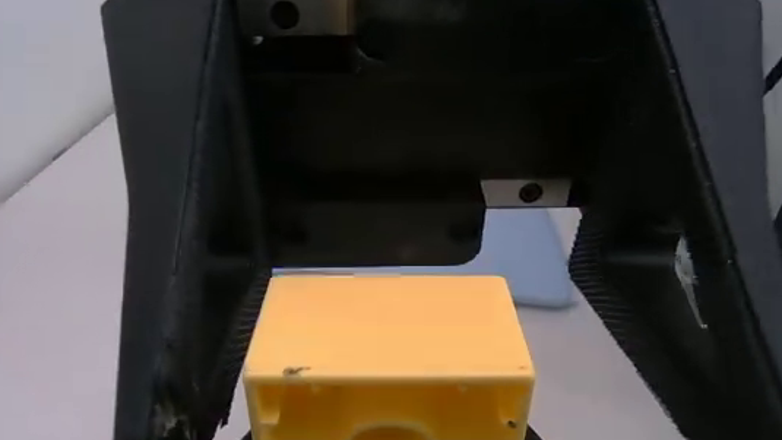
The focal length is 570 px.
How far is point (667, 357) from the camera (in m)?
0.09
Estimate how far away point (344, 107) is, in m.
0.12
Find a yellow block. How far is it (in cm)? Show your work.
Position in the image: (391, 364)
Endpoints: (252, 428), (526, 428)
Apparent span = 526 − 252 = 274 px
True span ≈ 3.1 cm
Depth = focal length × true span ÷ apparent span = 570 × 3.1 ÷ 274 = 6.4 cm
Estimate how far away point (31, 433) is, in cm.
36.3
